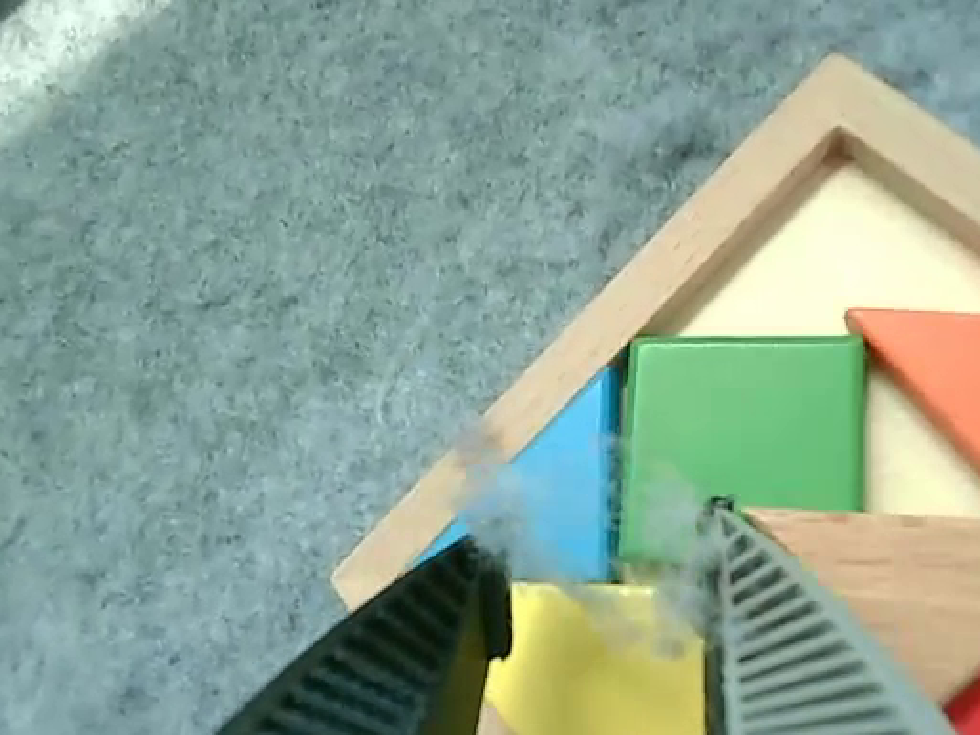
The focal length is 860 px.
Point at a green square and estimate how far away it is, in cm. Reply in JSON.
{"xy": [751, 419], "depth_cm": 12.8}
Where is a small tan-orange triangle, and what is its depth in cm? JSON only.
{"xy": [950, 590], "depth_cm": 11.2}
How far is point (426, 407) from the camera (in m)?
0.15
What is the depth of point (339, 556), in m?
0.15
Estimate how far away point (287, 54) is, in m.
0.18
